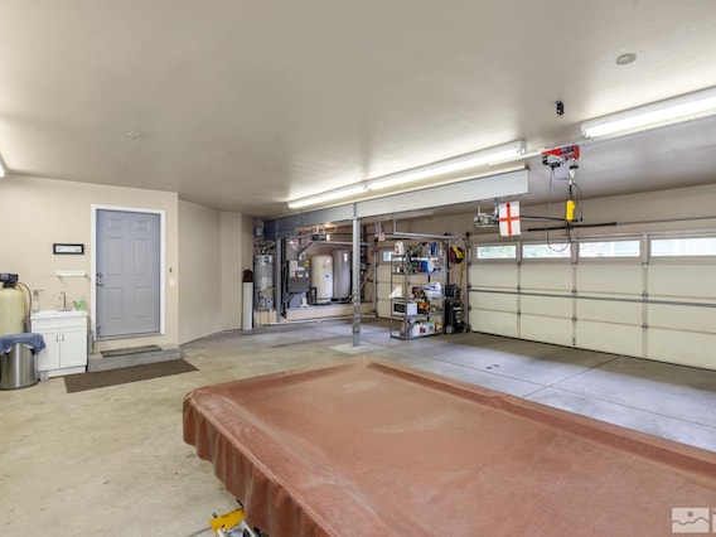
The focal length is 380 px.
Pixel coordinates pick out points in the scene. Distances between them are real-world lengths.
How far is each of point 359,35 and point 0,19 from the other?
6.24 feet

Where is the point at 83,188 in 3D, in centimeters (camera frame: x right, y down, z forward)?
(-431, -126, 611)

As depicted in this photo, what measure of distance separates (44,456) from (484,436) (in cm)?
354

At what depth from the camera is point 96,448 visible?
332 cm

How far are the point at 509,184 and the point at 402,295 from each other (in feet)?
14.0

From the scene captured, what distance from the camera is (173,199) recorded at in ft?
22.4

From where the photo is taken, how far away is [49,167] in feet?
16.7

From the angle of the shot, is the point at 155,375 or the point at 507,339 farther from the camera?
the point at 507,339

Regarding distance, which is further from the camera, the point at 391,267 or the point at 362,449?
the point at 391,267

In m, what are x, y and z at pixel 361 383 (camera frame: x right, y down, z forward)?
(0.03, 0.80, 2.62)

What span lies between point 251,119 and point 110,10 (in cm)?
147

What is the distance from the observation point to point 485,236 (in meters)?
8.75

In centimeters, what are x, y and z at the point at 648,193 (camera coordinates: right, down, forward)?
(500, -129, 625)

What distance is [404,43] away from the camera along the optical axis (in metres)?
2.21

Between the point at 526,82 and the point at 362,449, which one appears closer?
the point at 362,449

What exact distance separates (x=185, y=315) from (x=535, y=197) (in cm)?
716

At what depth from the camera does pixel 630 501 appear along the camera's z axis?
49.2 inches

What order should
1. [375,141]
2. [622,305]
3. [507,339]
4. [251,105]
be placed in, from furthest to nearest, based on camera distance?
[507,339] → [622,305] → [375,141] → [251,105]

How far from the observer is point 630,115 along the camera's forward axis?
299cm

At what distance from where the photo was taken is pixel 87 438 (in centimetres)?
351

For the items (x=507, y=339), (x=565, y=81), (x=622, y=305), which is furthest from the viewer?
(x=507, y=339)

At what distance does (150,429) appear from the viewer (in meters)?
3.68

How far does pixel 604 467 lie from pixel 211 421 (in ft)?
5.74
